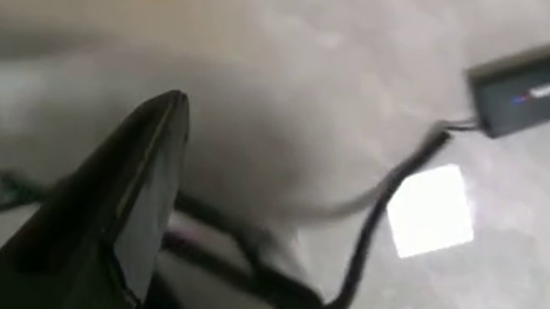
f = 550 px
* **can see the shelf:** Nope.
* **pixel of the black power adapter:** <537, 87>
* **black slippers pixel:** No black slippers visible.
